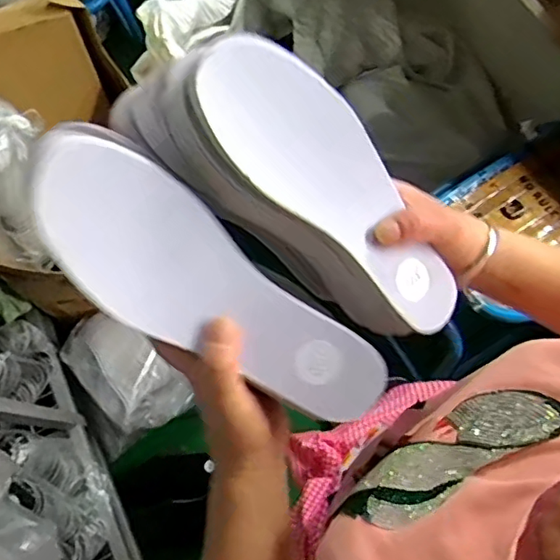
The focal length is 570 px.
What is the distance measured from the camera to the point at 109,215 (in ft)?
1.008

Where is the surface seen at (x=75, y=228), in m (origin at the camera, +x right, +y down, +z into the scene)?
(-0.108, -0.027, 0.301)

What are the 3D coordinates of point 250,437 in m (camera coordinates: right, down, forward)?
(-0.018, 0.094, 0.343)

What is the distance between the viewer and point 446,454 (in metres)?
0.318

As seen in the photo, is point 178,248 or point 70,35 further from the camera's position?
point 70,35

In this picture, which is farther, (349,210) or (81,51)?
(81,51)

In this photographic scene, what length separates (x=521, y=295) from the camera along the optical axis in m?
0.418

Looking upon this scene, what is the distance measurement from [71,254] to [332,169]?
158 millimetres

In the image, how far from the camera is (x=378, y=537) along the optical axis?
0.293 m

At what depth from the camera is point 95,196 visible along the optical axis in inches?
11.94

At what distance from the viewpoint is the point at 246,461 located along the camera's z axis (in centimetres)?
34.4

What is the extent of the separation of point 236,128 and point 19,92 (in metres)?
0.956

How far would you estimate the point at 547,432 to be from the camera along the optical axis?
27.4 cm

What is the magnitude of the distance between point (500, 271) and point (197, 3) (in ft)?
3.556

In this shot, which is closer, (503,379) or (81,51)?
(503,379)

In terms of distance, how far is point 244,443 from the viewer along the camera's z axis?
1.129 ft

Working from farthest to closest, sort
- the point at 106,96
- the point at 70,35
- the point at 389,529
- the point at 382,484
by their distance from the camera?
the point at 106,96 > the point at 70,35 > the point at 382,484 > the point at 389,529

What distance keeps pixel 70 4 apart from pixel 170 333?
36.80 inches

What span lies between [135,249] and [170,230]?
0.022 metres

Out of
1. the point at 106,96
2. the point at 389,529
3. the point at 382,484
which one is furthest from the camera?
the point at 106,96

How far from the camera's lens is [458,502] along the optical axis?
0.266 meters

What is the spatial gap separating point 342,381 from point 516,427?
96 mm

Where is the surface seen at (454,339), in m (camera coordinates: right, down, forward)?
(0.296, 0.100, 0.968)
